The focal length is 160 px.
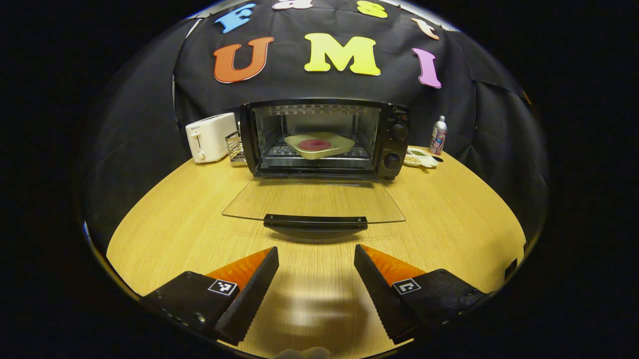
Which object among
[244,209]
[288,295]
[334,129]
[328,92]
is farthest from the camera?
[328,92]

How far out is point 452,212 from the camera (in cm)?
23.8

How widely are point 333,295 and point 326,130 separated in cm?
48.1

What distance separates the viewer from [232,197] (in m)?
0.295

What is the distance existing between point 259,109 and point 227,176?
0.696ft

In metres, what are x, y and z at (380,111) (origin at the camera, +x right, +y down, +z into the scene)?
(0.115, -0.147, 0.250)

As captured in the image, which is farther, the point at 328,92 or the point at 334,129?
the point at 328,92

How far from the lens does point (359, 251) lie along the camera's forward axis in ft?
0.433

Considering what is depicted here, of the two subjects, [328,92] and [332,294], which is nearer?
[332,294]

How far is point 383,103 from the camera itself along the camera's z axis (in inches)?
9.46

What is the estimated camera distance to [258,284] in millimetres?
85

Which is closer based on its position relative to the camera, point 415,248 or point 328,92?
point 415,248

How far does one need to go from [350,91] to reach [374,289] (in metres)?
0.715

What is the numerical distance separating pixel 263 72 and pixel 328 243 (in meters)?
0.745

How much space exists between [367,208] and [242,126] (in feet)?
0.969

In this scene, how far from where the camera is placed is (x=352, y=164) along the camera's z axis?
1.064ft

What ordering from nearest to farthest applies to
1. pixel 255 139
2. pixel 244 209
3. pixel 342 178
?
pixel 244 209
pixel 255 139
pixel 342 178

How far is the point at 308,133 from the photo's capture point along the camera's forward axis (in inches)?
17.36

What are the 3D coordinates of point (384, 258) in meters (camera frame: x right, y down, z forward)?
(0.055, 0.072, 0.110)

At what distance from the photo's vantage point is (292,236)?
200mm

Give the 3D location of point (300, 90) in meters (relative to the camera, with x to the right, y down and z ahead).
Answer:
(-0.073, -0.432, 0.557)

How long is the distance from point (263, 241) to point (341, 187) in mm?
191

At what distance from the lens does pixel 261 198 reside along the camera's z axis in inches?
11.60
